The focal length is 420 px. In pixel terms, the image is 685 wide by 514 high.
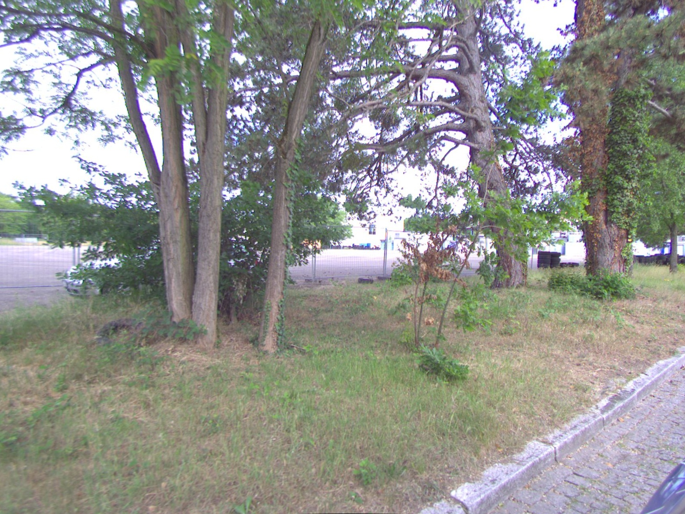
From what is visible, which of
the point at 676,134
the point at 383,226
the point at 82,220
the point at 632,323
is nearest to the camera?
the point at 82,220

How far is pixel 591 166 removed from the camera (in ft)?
33.5

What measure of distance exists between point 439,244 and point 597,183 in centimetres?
749

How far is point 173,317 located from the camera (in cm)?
488

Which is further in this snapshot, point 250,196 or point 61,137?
point 61,137

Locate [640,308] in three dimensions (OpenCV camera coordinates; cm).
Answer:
(598, 98, 838)

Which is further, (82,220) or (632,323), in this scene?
(632,323)

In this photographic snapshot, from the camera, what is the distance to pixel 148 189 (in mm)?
5360

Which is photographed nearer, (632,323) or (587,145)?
(632,323)

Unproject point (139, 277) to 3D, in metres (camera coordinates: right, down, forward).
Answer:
(-2.89, 0.28, 6.15)

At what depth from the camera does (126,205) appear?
5.54 meters

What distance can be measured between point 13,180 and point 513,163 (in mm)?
13951

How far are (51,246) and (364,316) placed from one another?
4.72m

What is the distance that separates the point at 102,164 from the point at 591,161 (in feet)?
33.9

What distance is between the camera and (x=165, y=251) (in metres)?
4.95

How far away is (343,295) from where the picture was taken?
9.00m

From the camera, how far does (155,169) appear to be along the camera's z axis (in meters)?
5.15

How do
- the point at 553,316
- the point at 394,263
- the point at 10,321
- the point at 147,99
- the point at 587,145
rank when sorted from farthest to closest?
the point at 394,263 → the point at 587,145 → the point at 553,316 → the point at 10,321 → the point at 147,99

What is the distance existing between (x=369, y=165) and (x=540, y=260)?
11898mm

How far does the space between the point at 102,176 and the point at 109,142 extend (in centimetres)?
98

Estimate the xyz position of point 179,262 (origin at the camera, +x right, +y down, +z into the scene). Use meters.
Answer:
(-1.86, 0.06, 4.91)

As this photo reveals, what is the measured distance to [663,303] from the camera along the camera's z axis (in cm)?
894

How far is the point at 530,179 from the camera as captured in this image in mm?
17088
